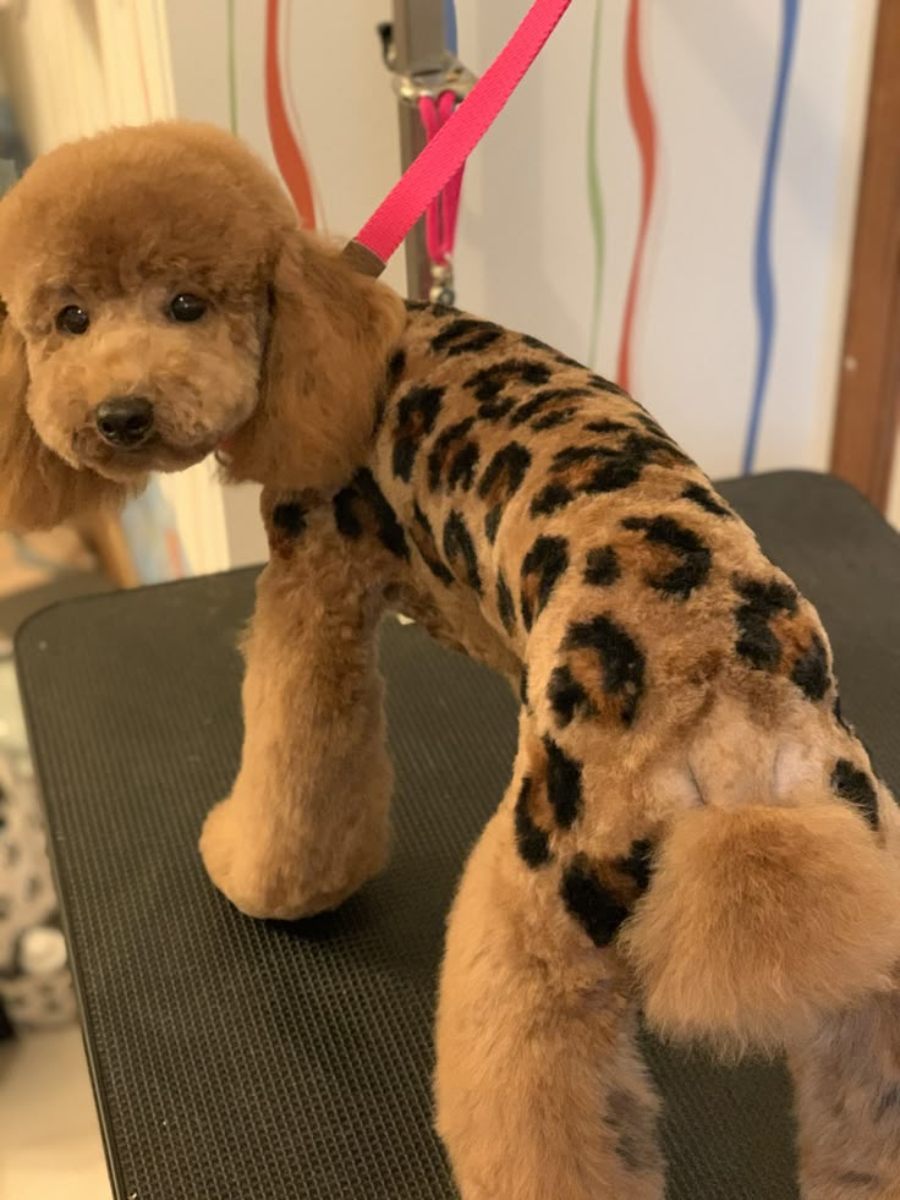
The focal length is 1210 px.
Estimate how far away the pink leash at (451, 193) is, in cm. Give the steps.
Opposite edges: (440, 92), (442, 266)
Physical span ≈ 13.2 cm
Span in the image = √((442 − 440)² + (266 − 92)²) = 174 px
Depth = focal length × physical span ÷ span in the image = 1210 × 13.2 ÷ 174 = 91.8 cm
